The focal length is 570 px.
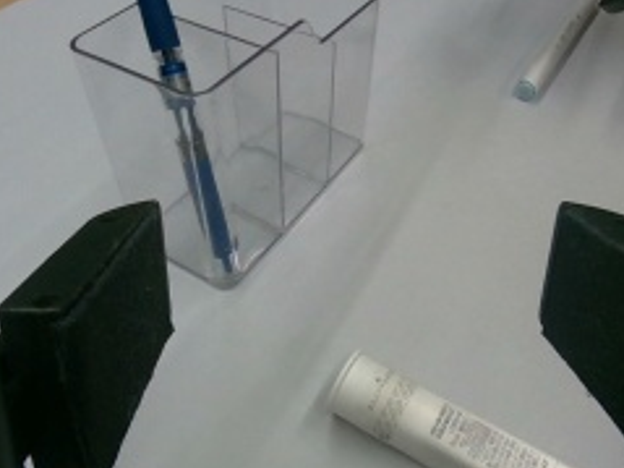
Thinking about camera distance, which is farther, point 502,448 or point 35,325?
point 502,448

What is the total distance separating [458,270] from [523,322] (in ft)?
0.124

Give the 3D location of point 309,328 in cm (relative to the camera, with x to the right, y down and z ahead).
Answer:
(-0.1, 4.1, 24.2)

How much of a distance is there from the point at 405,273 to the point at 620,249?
0.576 ft

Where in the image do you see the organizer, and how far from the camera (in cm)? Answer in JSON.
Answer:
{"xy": [285, 108], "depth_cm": 22.6}

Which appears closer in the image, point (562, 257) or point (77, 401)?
point (77, 401)

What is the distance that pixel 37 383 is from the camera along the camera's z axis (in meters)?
0.073

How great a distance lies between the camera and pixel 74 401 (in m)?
0.074

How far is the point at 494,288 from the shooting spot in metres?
0.256

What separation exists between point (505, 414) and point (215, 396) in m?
0.113

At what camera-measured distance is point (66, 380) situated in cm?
7.2

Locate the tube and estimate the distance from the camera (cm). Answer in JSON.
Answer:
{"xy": [463, 443], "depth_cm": 18.5}

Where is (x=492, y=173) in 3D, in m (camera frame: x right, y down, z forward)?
(0.098, -0.032, 0.309)

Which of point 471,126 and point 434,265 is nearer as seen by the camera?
point 434,265

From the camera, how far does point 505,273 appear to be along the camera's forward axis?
262mm

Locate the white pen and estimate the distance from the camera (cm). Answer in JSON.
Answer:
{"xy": [557, 50], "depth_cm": 37.4}

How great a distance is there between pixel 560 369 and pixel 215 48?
18.7 centimetres

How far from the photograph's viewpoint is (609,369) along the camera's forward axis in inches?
3.53

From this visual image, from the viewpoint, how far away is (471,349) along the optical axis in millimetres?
234

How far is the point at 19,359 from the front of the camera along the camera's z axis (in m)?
0.073
